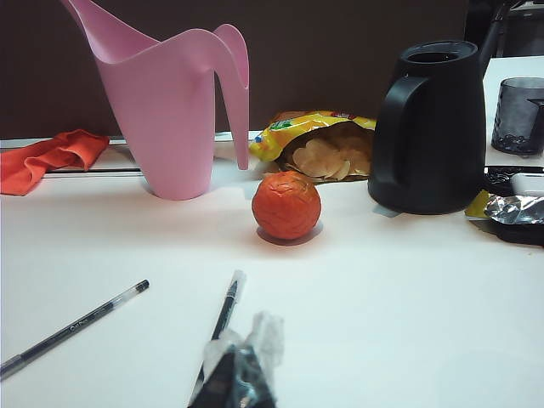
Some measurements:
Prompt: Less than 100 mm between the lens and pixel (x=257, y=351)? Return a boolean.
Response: false

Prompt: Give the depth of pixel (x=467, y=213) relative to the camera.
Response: 430 mm

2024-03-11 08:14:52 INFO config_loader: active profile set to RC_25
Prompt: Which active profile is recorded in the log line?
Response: RC_25

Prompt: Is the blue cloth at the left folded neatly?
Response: The cloth is orange-red, not blue, and it is crumpled.

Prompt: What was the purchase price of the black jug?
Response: The price of the black jug cannot be determined from the photo.

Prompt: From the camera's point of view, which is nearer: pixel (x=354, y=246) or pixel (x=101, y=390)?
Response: pixel (x=101, y=390)

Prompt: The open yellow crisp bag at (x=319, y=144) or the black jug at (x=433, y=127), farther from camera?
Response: the open yellow crisp bag

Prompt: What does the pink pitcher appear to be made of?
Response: It appears to be plastic.

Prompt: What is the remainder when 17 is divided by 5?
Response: The remainder when 17 is divided by 5 is 2.

